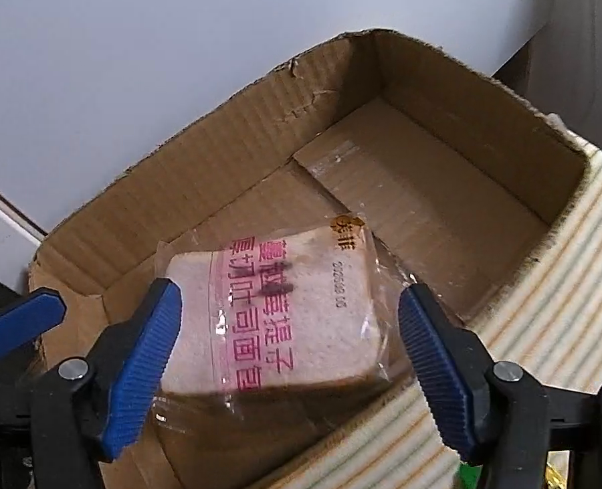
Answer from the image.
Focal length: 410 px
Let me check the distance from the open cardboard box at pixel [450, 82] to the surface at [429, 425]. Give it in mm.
Approximately 180 millimeters
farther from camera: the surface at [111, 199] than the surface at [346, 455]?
Yes
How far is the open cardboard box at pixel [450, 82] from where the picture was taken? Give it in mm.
Approximately 208 millimeters
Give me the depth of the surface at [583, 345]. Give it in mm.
Approximately 170 millimeters
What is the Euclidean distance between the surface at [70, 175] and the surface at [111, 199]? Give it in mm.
Approximately 28 millimeters
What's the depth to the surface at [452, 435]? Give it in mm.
Approximately 74 millimeters
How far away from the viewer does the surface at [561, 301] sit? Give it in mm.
Approximately 184 millimeters
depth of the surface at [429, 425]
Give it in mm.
Approximately 176 millimeters
